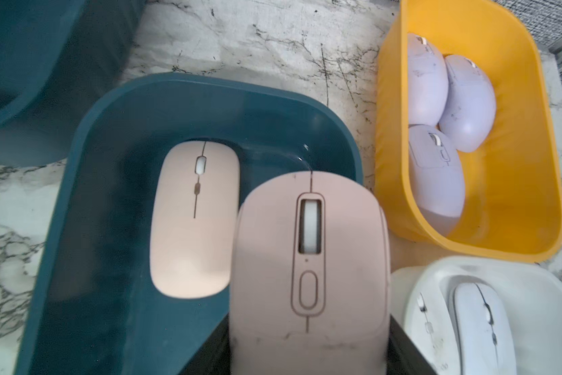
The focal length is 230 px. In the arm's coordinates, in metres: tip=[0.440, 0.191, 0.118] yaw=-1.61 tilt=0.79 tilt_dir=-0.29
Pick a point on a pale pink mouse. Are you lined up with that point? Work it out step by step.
Pale pink mouse: pixel (309, 281)
Going straight down, the gripper lands at: (313, 328)
Error right in the picture: about -0.009 m
Error up in the picture: about 0.019 m
Picture right, in the arm's axes = (cos(yaw), sin(yaw)) = (cos(-1.61), sin(-1.61)) = (-0.039, -0.999)
Picture up, in the arm's axes = (-sin(yaw), cos(yaw)) = (0.999, -0.039)
Move = error right * picture right + error up * picture up = -0.009 * (-0.039, -0.999) + 0.019 * (0.999, -0.039) = (0.019, 0.008) m
New position = tip + move = (0.440, 0.191) + (0.019, 0.008) = (0.459, 0.199) m
Length of the move = sqrt(0.019^2 + 0.008^2) = 0.021 m
Lined up (within 0.02 m)? 0.021 >= 0.02, so no
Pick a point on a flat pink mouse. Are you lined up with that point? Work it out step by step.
Flat pink mouse: pixel (194, 224)
Going straight down, the gripper lands at: (313, 328)
Error right in the picture: about -0.067 m
Error up in the picture: about 0.049 m
Picture right, in the arm's axes = (cos(yaw), sin(yaw)) = (cos(-1.61), sin(-1.61)) = (-0.039, -0.999)
Picture up, in the arm's axes = (-sin(yaw), cos(yaw)) = (0.999, -0.039)
Move = error right * picture right + error up * picture up = -0.067 * (-0.039, -0.999) + 0.049 * (0.999, -0.039) = (0.052, 0.065) m
New position = tip + move = (0.440, 0.191) + (0.052, 0.065) = (0.492, 0.256) m
Length of the move = sqrt(0.052^2 + 0.065^2) = 0.083 m
Lined up (within 0.02 m)? 0.083 >= 0.02, so no
